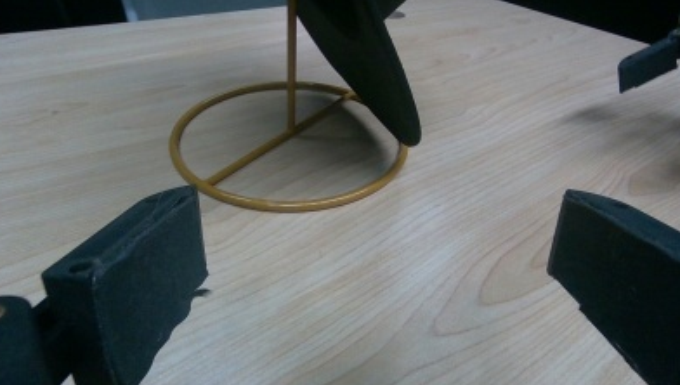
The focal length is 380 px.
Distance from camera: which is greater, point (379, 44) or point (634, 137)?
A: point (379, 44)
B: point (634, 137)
B
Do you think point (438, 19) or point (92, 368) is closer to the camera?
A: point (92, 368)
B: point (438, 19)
A
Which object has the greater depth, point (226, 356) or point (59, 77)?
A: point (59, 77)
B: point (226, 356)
A
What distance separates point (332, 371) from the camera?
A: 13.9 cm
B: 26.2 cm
A
